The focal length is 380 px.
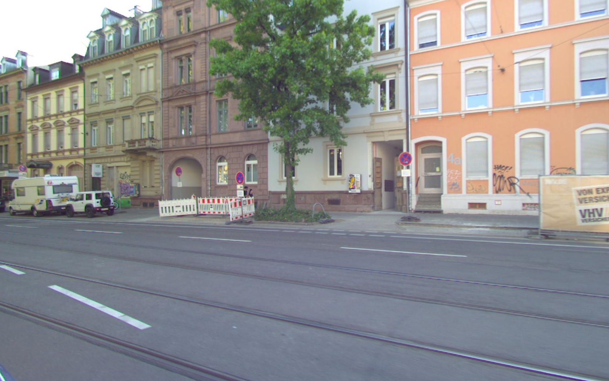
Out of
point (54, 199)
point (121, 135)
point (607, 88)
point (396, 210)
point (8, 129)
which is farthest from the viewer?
point (8, 129)

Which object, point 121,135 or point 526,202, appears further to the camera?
point 121,135

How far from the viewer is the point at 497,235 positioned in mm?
13131

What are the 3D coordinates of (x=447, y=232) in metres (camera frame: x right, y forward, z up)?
(5.27, 14.12, -1.50)

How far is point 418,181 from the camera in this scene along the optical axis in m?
20.7

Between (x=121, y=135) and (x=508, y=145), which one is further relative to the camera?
(x=121, y=135)

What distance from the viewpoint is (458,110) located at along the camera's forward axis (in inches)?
745

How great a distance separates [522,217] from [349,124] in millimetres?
9900

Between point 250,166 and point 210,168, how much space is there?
3486 millimetres

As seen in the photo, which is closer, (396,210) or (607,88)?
(607,88)

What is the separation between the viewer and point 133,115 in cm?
3140

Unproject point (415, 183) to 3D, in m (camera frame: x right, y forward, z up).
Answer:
(5.90, 20.27, 0.38)

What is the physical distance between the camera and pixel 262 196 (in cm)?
2494

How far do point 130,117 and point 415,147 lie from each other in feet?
77.2

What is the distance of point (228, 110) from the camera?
26.4 m

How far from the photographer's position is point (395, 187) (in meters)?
25.2

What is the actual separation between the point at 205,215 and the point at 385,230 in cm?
1186

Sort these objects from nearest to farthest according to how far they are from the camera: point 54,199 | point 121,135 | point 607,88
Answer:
point 607,88 → point 54,199 → point 121,135

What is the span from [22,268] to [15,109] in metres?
43.9

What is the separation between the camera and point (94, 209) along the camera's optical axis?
2450 centimetres

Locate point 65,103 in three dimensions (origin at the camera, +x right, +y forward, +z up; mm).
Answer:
(-23259, 36831, 8210)

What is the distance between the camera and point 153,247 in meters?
10.6

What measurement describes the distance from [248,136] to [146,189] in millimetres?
10826
